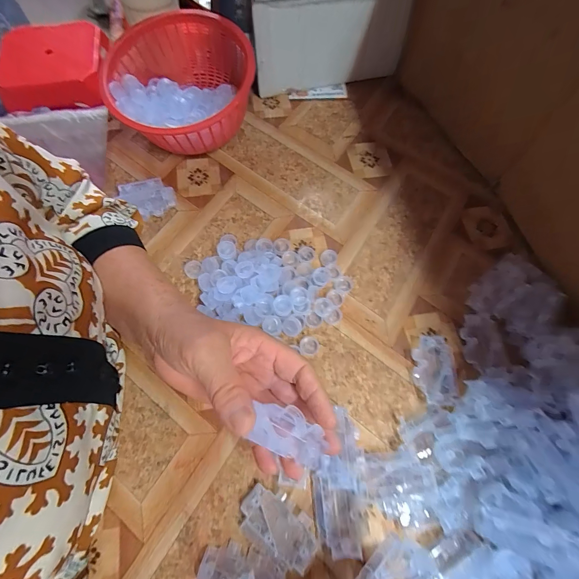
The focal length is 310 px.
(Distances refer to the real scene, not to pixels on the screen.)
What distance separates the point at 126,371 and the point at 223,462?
0.13 m

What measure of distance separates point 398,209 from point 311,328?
19.9 centimetres

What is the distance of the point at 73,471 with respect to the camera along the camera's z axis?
0.670 feet

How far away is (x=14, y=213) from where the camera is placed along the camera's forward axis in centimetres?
21.1

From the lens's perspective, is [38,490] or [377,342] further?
[377,342]

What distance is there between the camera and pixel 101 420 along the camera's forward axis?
240 millimetres

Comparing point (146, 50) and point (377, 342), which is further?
point (146, 50)

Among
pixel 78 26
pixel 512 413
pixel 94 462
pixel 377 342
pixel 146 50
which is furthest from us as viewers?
pixel 78 26

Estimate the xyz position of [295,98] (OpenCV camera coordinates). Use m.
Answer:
(0.009, -0.296, 0.481)

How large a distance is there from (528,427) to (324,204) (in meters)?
0.31

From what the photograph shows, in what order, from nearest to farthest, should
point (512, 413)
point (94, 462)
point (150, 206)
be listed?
1. point (94, 462)
2. point (512, 413)
3. point (150, 206)

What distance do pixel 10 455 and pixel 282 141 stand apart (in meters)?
0.43

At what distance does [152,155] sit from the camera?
432 mm

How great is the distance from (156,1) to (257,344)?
47.4 centimetres

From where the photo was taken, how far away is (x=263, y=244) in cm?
37.0

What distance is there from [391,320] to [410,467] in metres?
0.14

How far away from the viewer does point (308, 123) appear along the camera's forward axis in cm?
46.2

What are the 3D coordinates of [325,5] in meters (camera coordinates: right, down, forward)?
(0.045, -0.356, 0.390)

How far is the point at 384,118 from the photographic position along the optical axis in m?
0.46

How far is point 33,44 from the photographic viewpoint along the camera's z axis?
95.0cm

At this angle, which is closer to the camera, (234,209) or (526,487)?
(526,487)

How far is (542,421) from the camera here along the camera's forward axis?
25.5 centimetres

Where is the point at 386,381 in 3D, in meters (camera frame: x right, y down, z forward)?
(0.101, 0.095, 0.324)
